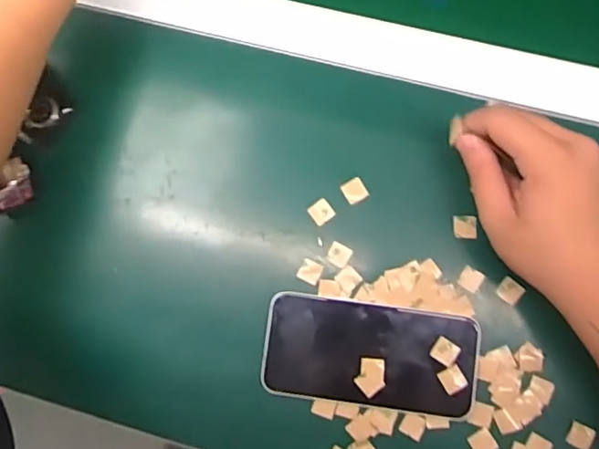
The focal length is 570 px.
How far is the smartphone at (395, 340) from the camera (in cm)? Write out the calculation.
Edges: (264, 340), (476, 369)
Actual size across the view ≈ 14.9 cm
Size in the image = √((476 - 264)² + (369 - 340)²) = 214 px
Depth = focal length · actual size / size in the image = 570 · 14.9 / 214 = 39.7 cm
